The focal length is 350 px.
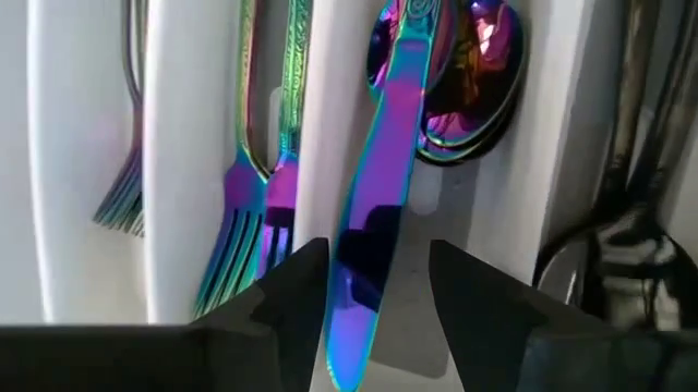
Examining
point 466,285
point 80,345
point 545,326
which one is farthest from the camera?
point 466,285

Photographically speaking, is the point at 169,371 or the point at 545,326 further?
the point at 545,326

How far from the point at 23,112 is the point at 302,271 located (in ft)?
0.675

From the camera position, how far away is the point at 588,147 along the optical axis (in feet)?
0.348

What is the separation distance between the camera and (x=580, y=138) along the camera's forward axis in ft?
0.347

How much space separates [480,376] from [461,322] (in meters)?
0.012

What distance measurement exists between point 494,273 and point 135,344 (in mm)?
71

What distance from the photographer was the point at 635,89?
0.323ft

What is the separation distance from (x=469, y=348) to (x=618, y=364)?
0.041 metres

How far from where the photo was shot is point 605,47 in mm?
101

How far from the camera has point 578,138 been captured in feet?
0.347

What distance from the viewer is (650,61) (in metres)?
0.097

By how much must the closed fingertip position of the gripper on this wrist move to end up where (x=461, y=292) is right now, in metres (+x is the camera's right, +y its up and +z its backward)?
(0.016, -0.004, 0.026)

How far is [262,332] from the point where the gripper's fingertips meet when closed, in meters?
0.060

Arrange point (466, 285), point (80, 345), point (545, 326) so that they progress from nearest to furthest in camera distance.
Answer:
point (80, 345) → point (545, 326) → point (466, 285)

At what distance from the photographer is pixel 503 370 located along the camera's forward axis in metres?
0.067

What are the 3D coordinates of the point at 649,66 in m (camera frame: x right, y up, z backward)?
(0.084, 0.035, -0.097)

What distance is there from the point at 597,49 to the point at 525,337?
0.291 feet

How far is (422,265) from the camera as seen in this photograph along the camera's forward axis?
0.132 m

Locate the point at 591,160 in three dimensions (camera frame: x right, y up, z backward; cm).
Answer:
(7.4, 1.0, -10.6)

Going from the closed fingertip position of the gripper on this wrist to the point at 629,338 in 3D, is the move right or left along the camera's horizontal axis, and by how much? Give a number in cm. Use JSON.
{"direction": "right", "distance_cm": 2.3}

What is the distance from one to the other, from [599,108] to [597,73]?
1.0cm

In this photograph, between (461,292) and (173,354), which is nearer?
(173,354)

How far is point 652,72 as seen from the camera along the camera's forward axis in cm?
9.7

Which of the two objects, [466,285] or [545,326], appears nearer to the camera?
[545,326]

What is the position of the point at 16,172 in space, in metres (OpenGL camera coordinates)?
(-0.182, 0.012, -0.194)
